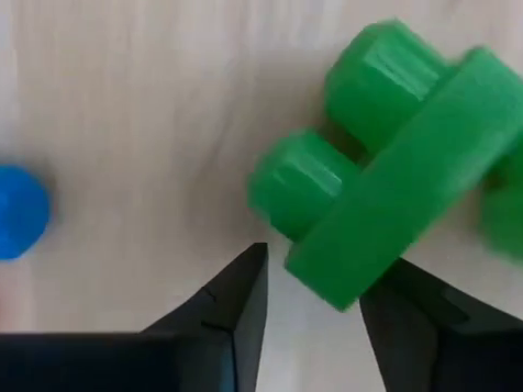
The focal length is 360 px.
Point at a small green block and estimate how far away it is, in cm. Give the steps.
Position in the image: (414, 174)
Endpoints: (293, 239), (475, 49)
Span in pixels = √((475 - 293)² + (239 - 49)²) = 263 px
Real span ≈ 5.4 cm
Depth = focal length × real span / span in pixels = 360 × 5.4 / 263 = 7.4 cm
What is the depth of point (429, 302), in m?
0.07
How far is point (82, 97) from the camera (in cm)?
11.0
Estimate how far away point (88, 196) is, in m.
0.12
